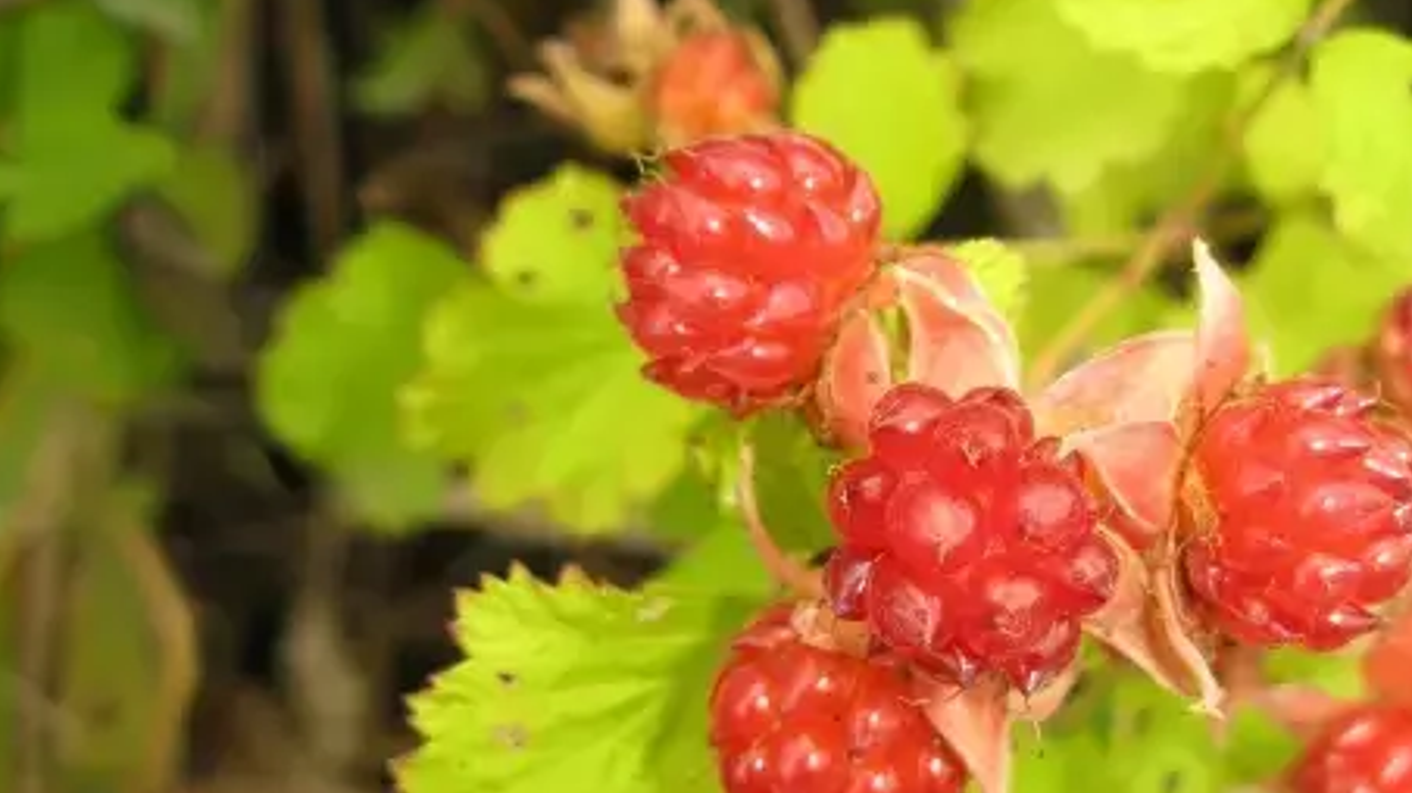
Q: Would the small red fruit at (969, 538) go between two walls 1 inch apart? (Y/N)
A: Y.
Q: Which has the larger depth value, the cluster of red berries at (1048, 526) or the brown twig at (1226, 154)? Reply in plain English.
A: Probably the brown twig.
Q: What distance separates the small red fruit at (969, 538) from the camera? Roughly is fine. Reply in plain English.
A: Depth: 5 inches.
